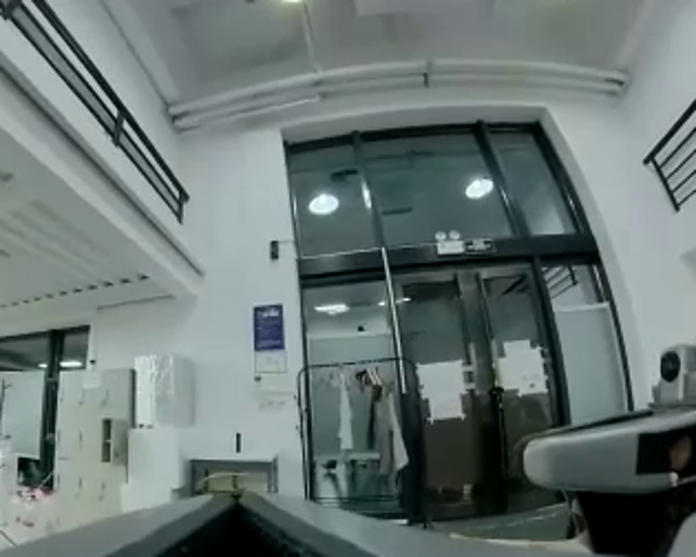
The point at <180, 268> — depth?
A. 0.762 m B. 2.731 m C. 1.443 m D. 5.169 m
B

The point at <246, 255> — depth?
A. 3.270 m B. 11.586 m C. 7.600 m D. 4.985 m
A

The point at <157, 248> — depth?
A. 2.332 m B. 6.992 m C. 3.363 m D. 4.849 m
A

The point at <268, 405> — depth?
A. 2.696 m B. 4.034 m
A

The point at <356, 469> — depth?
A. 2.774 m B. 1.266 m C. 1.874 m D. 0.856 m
A

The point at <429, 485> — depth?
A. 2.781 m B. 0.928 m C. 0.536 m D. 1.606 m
A

